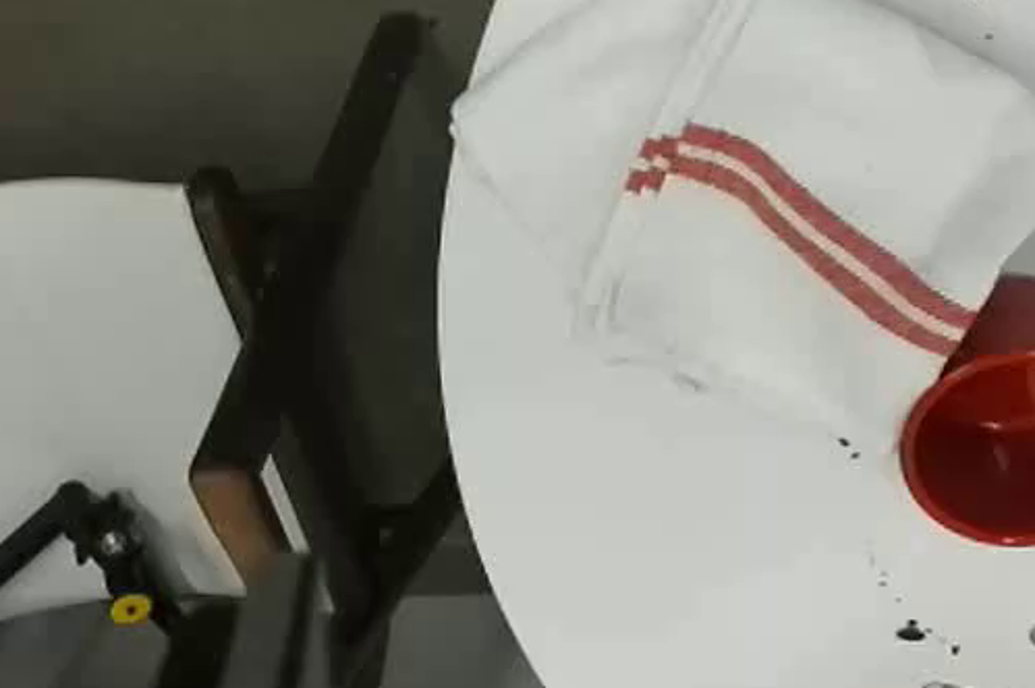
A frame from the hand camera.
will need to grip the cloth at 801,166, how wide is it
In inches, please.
8.3 inches.

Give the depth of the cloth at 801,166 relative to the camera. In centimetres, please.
59.6 centimetres.

